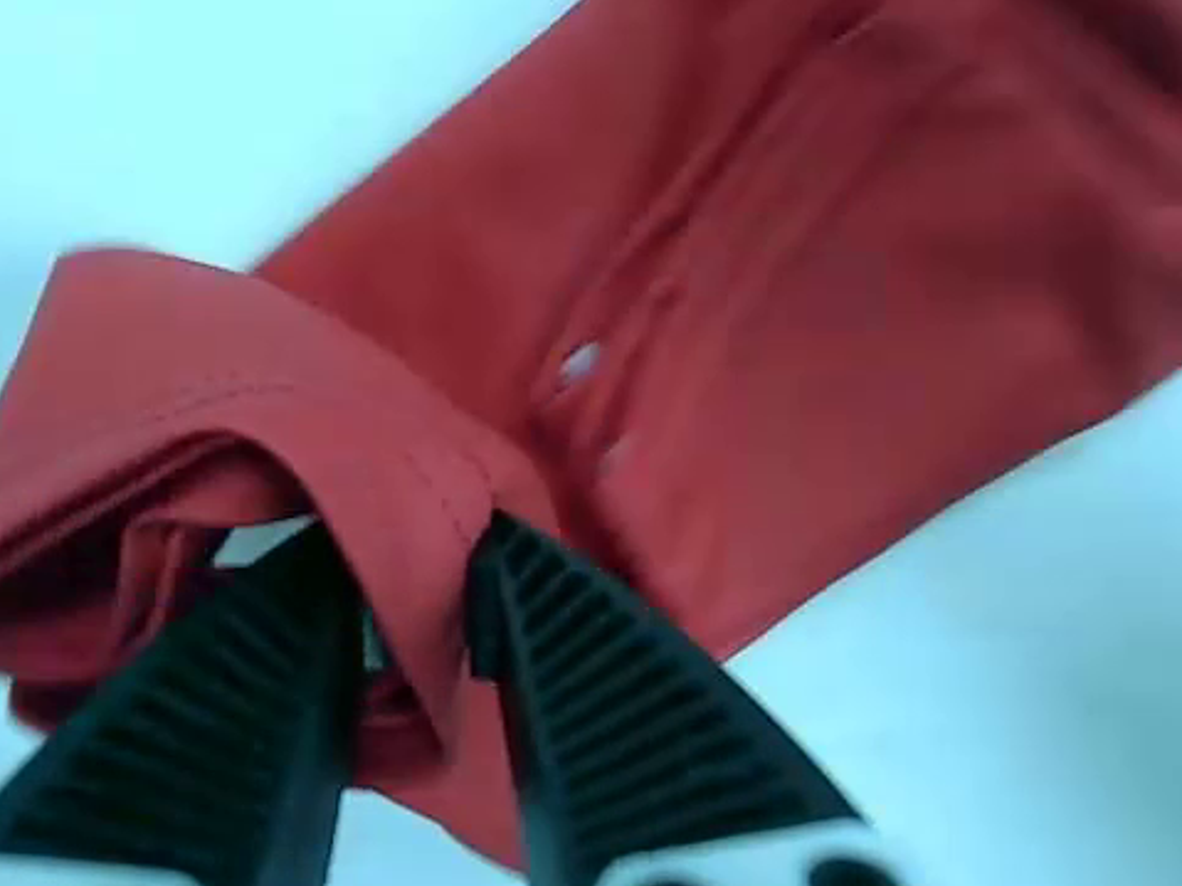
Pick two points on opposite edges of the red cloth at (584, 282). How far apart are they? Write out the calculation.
Physical size ≈ 12.5 cm
Opposite edges: (456, 107), (812, 593)
Size in pixels = sqrt((812 - 456)^2 + (593 - 107)^2) = 602 px
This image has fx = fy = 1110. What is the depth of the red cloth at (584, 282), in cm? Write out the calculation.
Distance from the camera = focal length * physical size / size in pixels = 1110 * 12.5 / 602 = 23.0 cm
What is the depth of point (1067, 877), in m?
0.26
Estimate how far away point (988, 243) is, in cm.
21.7
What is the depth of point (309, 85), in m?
0.24
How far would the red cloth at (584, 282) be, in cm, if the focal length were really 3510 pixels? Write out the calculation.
Distance from the camera = focal length * physical size / size in pixels = 3510 * 12.5 / 602 = 72.9 cm
